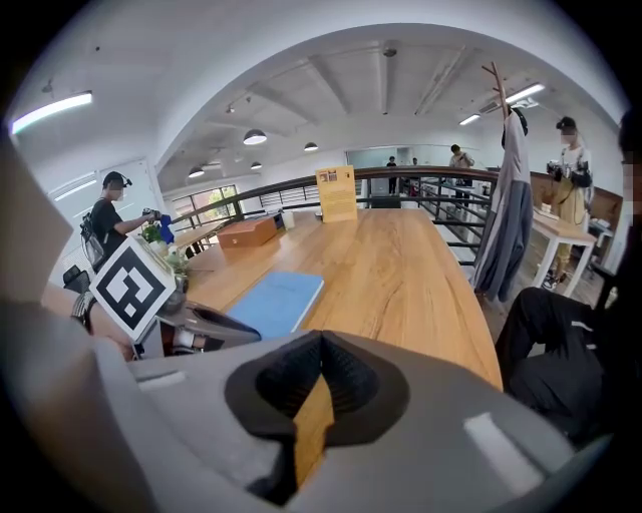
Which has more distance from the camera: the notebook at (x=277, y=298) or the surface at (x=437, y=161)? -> The surface at (x=437, y=161)
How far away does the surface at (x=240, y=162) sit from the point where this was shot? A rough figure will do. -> 488 cm
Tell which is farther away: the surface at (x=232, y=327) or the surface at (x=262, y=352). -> The surface at (x=232, y=327)
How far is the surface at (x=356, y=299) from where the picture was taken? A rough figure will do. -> 25 cm
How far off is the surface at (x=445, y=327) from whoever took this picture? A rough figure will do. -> 17 cm
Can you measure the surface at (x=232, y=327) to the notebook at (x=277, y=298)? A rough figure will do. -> 11 cm
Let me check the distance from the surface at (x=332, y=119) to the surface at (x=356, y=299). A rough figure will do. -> 629 cm
